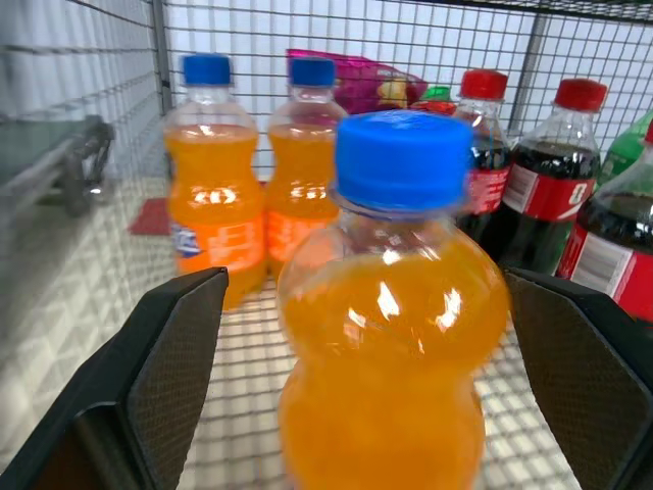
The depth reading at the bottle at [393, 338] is 3 inches.
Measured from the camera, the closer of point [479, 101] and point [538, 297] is point [538, 297].
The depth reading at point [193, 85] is 9 inches.
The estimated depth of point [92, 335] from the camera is 10 inches.
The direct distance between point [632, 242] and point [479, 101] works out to 5 inches.
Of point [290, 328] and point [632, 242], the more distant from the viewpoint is point [632, 242].
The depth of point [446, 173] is 3 inches.
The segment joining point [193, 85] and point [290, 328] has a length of 7 inches.
